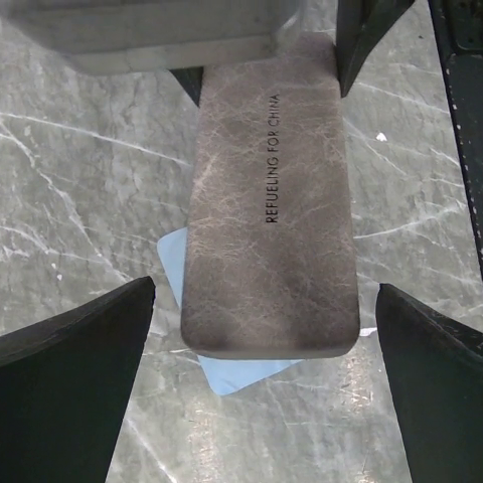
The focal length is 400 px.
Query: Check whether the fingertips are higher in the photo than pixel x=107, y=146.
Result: No.
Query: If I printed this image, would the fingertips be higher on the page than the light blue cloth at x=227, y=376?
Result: Yes.
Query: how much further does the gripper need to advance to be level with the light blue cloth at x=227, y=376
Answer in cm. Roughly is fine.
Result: ~4 cm.
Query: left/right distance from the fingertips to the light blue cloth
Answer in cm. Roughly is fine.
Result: Left 4 cm.
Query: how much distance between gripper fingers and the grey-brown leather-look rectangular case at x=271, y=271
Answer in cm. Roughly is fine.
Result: ~1 cm.
